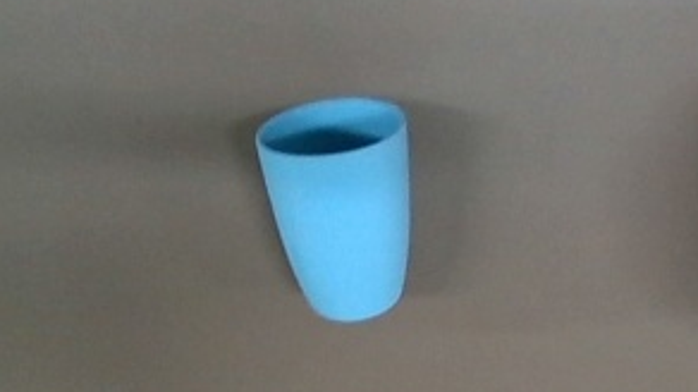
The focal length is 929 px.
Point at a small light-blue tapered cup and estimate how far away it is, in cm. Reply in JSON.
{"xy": [337, 208], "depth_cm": 46.7}
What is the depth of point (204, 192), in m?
0.534
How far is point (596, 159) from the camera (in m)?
0.524
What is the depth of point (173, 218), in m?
0.540
